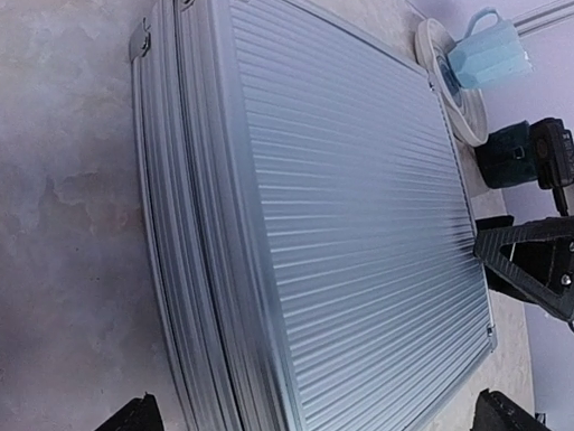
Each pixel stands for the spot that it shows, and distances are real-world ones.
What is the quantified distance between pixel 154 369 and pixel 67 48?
0.139 m

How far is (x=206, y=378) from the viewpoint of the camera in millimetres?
127

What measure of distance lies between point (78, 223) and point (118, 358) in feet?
0.172

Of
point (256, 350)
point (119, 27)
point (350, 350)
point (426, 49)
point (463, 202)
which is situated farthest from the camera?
point (426, 49)

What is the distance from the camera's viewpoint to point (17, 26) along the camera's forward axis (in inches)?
5.01

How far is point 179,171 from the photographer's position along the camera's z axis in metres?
0.132

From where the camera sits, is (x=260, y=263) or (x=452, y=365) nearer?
(x=260, y=263)

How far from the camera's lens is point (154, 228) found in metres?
0.149

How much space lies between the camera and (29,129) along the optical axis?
0.418 ft

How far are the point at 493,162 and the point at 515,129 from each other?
5.9 cm

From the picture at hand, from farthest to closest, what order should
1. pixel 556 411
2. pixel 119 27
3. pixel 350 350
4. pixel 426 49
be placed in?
pixel 556 411 → pixel 426 49 → pixel 119 27 → pixel 350 350

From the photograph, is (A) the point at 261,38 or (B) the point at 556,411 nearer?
(A) the point at 261,38

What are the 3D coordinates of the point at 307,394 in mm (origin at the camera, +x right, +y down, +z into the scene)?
(6, 54, 111)

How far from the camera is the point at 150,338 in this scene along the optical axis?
144mm

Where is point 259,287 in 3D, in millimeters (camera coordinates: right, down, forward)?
(-8, 20, 110)

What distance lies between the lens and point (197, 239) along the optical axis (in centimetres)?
12.5

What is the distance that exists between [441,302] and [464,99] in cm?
43.8

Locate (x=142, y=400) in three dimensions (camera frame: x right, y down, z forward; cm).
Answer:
(-3.7, 4.7, 8.9)

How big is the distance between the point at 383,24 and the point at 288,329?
0.390 metres

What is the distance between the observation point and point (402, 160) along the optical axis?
19.2 centimetres

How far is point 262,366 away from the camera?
107 mm

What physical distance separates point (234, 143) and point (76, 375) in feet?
0.321

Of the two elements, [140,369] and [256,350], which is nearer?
[256,350]
